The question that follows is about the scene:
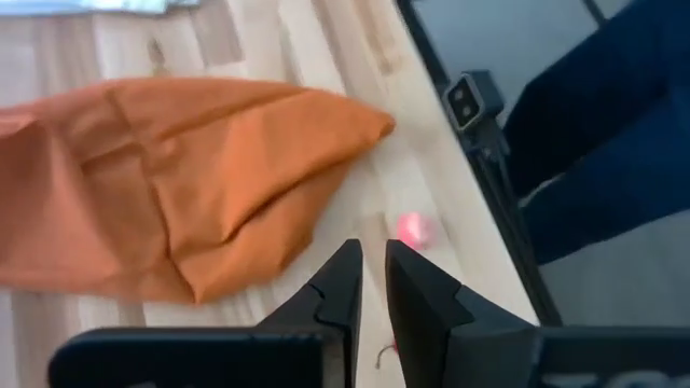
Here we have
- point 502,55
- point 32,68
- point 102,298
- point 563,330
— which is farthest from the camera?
point 502,55

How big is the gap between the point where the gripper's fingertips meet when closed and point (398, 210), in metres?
0.225

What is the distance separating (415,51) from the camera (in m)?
0.392

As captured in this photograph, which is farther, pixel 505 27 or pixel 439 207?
pixel 505 27

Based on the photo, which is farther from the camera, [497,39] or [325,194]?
[497,39]

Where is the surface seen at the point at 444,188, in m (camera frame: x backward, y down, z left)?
(-0.345, -0.009, -0.096)

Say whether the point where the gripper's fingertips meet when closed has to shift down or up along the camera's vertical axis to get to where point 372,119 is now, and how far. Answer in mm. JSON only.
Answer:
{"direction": "up", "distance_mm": 90}

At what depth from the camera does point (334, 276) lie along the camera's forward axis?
0.078 meters

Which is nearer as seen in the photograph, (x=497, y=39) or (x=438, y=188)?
(x=438, y=188)

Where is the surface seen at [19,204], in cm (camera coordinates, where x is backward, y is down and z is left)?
(-26.2, 0.5, 24.9)

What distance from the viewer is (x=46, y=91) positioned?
31.7 centimetres

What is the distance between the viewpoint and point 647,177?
1.752ft

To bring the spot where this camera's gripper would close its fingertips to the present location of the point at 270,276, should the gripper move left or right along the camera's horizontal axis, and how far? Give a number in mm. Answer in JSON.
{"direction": "left", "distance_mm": 71}

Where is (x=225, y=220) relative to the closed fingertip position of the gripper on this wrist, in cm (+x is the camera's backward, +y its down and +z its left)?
(-17.5, 0.0, 10.9)

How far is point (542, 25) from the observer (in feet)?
5.609

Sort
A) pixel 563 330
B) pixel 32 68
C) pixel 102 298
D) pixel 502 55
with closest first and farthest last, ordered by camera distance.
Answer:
pixel 563 330
pixel 102 298
pixel 32 68
pixel 502 55

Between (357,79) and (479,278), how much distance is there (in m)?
0.234

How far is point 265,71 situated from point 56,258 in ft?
0.786

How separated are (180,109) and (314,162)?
0.134 m

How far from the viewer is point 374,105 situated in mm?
362

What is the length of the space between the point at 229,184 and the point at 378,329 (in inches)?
6.99

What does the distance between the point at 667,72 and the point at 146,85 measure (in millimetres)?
701

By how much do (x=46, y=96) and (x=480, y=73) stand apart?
0.399 metres

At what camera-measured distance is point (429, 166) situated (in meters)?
0.350

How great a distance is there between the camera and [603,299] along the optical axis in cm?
128.7

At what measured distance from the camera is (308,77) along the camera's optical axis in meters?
0.362

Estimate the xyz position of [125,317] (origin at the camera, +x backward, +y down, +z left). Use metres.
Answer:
(-0.271, 0.094, 0.174)
